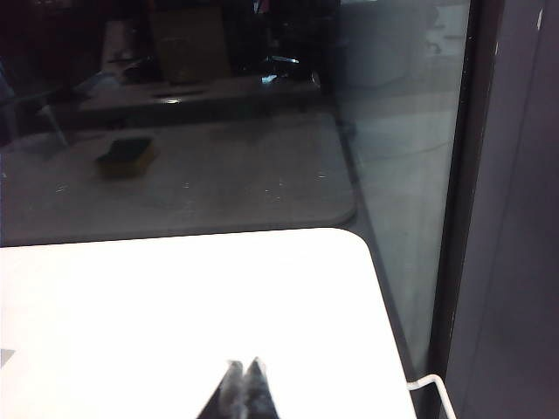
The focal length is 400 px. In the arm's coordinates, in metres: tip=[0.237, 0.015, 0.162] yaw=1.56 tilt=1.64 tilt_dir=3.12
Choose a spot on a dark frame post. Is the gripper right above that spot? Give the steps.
Dark frame post: pixel (514, 202)
Where the gripper would land: below the image
Offset right in the image ≈ 0.231 m
Offset up in the image ≈ 0.308 m
Image right, in the arm's axes = (cos(yaw), sin(yaw)) = (cos(1.56), sin(1.56)) = (0.011, 1.000)
Image up, in the arm's axes = (-sin(yaw), cos(yaw)) = (-1.000, 0.011)
Move = offset right · image right + offset up · image up = 0.231 · (0.011, 1.000) + 0.308 · (-1.000, 0.011) = (-0.305, 0.234) m
Goal = tip + move = (0.237, 0.015) + (-0.305, 0.234) = (-0.068, 0.249) m
Distance to move = √((-0.305)² + 0.234²) = 0.384 m
Lined up (within 0.02 m)? 0.384 ≥ 0.02, so no
